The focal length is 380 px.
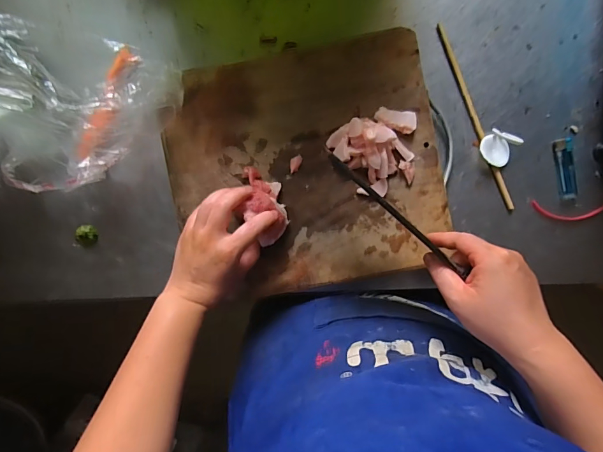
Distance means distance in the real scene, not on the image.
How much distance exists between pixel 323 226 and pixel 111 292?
313mm

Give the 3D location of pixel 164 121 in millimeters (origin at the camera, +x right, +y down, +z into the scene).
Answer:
(-178, -137, 489)

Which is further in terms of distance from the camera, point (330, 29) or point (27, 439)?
point (27, 439)

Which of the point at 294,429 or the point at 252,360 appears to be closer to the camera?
the point at 294,429

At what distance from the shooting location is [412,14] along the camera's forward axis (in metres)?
0.51

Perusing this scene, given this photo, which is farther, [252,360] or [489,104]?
[489,104]

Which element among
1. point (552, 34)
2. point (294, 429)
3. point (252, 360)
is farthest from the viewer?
point (552, 34)

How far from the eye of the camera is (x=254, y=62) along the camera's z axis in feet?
1.60

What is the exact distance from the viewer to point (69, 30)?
0.51 m

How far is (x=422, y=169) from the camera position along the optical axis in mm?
488

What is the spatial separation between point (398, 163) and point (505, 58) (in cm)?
21.0

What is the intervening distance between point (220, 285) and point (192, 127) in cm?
21.4

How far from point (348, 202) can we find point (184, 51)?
1.003 ft

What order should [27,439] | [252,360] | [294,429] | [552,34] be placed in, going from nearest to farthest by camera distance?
[294,429] → [252,360] → [552,34] → [27,439]

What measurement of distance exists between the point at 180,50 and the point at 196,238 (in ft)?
0.91

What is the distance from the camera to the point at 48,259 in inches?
20.90

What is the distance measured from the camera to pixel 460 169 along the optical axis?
1.688 ft

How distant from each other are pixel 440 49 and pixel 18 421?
1508 mm

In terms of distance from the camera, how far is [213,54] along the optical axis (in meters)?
0.52

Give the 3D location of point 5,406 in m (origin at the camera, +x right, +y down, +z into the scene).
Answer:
(-0.884, 0.540, 1.120)

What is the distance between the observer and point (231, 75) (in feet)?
1.61

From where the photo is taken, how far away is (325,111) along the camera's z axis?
19.26 inches

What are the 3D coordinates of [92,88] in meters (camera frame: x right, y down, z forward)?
(-0.271, -0.179, 0.488)
